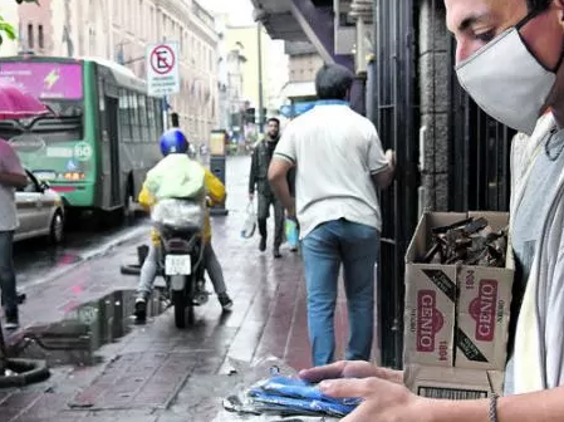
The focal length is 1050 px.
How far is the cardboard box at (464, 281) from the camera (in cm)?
181.2
